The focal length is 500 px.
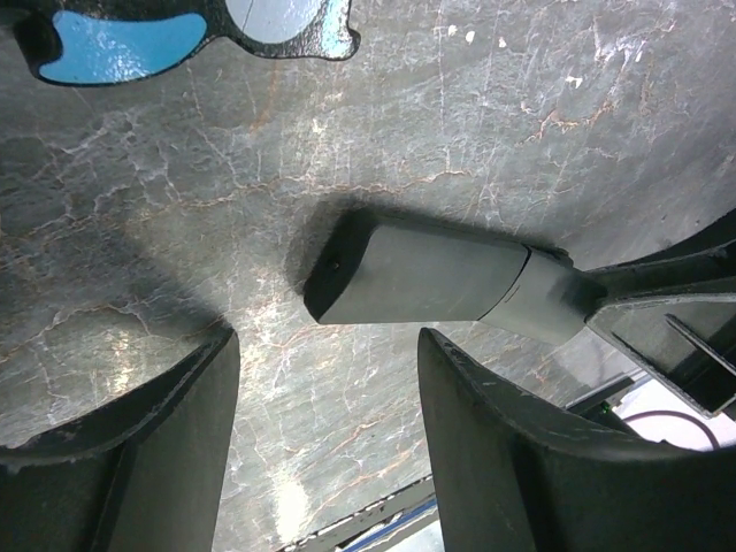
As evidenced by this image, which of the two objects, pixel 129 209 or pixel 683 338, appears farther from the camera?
pixel 683 338

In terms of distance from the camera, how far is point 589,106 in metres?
0.185

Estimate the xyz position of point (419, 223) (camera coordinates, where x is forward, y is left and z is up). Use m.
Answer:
(0.157, -0.016, 0.016)

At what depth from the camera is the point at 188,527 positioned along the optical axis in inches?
3.61

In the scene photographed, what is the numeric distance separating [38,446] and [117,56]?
0.183ft

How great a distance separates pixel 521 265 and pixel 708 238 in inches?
4.55

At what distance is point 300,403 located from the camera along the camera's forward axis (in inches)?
7.77

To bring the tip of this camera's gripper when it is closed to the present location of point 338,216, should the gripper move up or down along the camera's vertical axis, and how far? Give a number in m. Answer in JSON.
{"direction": "up", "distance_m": 0.036}

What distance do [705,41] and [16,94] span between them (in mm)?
238

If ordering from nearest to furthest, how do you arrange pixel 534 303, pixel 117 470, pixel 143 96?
pixel 117 470, pixel 143 96, pixel 534 303

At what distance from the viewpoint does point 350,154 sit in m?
0.131

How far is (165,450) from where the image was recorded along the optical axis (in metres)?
0.080

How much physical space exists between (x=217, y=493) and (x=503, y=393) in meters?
0.071

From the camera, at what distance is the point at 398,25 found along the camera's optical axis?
114mm

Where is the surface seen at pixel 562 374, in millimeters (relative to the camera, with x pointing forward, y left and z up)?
(425, -161, -82)

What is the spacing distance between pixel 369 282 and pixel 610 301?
12.3 centimetres

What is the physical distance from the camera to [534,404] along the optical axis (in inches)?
3.62

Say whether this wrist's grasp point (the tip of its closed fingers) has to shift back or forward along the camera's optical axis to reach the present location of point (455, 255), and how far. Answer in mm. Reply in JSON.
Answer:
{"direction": "forward", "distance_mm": 23}

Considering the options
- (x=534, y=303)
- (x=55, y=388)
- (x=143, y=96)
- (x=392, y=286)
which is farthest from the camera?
(x=534, y=303)

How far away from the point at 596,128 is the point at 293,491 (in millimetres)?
216

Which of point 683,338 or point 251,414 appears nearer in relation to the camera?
point 251,414

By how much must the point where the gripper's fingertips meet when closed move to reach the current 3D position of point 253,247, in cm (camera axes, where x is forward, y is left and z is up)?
(-1.8, 1.8, 2.7)

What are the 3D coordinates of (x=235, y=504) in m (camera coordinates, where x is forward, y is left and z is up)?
(0.220, 0.060, -0.103)

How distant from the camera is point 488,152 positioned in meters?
0.165

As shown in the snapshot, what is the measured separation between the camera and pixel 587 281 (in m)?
0.236

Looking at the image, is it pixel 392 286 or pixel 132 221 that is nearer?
pixel 132 221

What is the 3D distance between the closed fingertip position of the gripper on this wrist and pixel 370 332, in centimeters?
4.7
